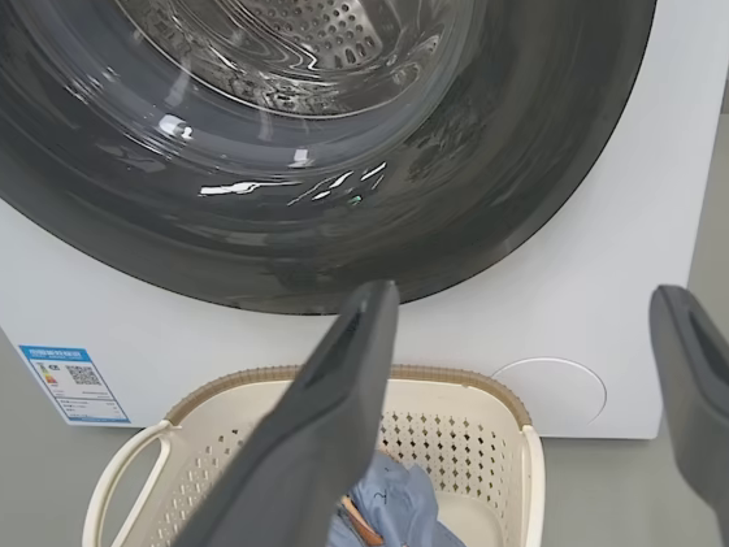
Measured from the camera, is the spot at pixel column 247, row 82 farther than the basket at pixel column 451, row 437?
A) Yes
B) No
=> B)
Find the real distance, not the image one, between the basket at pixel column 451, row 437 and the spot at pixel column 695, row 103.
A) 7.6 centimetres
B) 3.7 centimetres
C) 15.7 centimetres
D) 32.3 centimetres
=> D)
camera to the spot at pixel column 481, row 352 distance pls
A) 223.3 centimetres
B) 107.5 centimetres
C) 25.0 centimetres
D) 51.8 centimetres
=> D)
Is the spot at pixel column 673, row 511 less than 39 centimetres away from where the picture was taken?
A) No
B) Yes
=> A)
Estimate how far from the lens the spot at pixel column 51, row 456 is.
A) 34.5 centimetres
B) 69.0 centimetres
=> B)
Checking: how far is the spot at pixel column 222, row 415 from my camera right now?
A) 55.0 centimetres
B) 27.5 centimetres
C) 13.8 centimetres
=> A)
